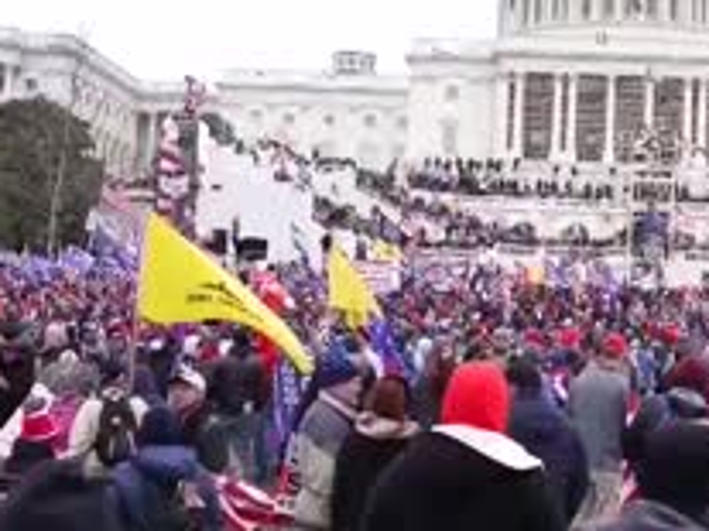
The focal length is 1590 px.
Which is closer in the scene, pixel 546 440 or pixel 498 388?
pixel 498 388

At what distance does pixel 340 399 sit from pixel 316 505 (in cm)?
99

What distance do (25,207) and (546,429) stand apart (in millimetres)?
55064

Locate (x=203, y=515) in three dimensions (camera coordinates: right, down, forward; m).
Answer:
(-0.65, 1.11, 7.39)

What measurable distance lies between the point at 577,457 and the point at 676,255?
54.5 metres

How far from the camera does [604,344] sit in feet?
41.8

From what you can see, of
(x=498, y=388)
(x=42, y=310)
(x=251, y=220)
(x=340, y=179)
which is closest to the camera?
(x=498, y=388)

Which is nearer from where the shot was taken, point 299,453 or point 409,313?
point 299,453

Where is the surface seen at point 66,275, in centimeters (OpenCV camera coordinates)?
(-623, 19, 3667)

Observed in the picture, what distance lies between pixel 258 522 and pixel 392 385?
69.4 inches

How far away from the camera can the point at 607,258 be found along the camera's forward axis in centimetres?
6224

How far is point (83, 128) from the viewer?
71668 mm

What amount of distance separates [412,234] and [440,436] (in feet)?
194

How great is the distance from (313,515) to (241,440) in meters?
6.13

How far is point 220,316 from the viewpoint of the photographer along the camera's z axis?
9.79 meters

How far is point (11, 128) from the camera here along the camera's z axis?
65.1 meters

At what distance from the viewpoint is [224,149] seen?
149ft

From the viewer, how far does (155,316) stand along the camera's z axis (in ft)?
31.2

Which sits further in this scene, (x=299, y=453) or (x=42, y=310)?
(x=42, y=310)

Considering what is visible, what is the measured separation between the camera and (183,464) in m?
7.14

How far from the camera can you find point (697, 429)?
461 cm

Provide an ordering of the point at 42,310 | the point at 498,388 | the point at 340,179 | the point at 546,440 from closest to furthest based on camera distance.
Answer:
the point at 498,388
the point at 546,440
the point at 42,310
the point at 340,179

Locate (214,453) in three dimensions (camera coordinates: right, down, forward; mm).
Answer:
(-924, 1272, 11181)
